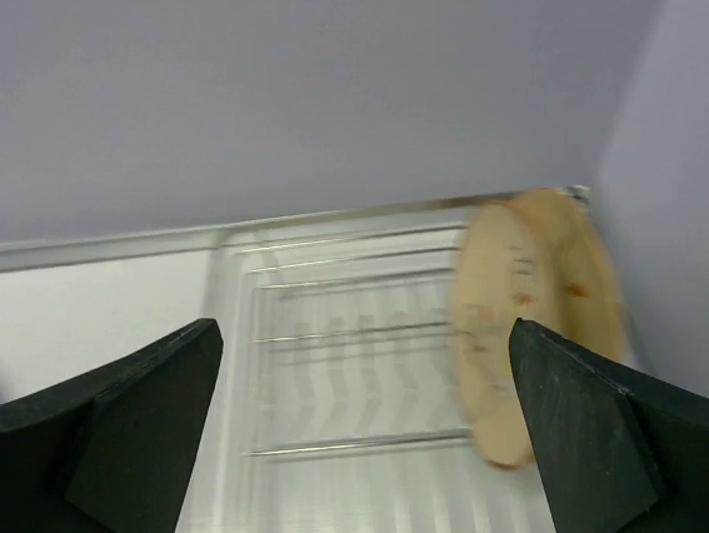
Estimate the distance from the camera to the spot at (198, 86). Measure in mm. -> 452 mm
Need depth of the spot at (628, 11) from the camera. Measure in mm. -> 403 mm
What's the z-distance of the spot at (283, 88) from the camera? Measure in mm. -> 456 mm
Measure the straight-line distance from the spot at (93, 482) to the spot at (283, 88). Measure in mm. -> 425 mm
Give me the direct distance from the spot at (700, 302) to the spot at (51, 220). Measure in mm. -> 693 mm
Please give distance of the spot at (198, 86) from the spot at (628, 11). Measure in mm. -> 380 mm
